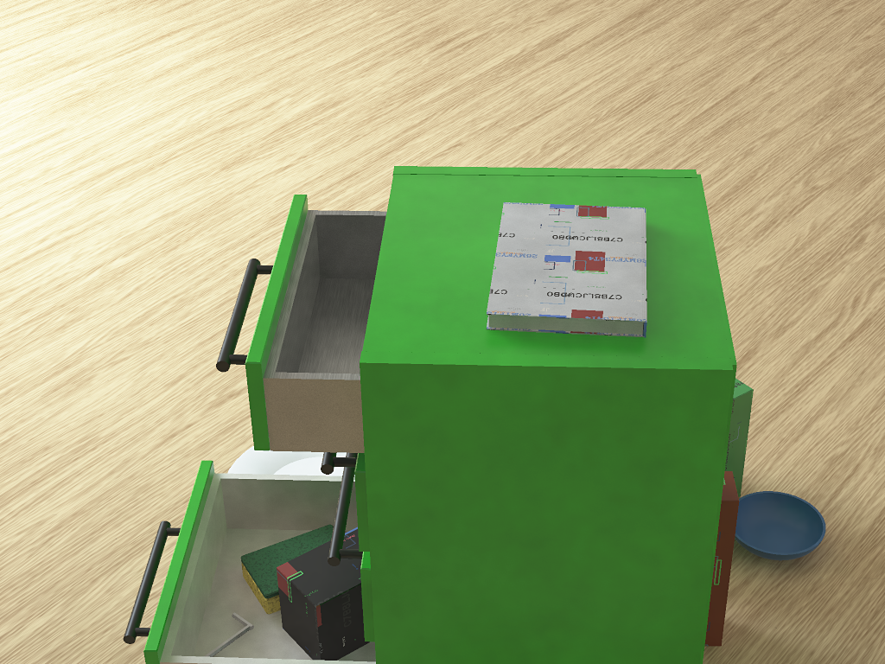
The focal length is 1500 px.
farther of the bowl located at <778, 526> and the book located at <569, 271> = the bowl
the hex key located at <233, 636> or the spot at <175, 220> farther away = the spot at <175, 220>
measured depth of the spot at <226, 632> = 1.41 m
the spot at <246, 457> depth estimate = 1.80 m
